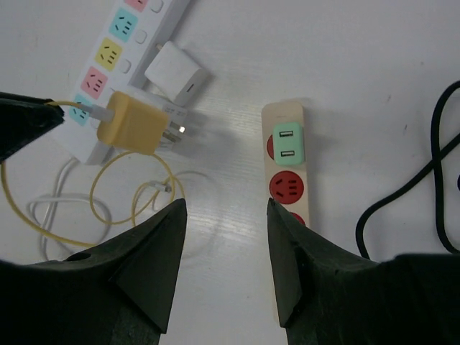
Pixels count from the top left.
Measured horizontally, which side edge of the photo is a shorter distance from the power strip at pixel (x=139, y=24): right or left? left
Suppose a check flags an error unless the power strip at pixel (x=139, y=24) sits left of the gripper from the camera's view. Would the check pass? yes
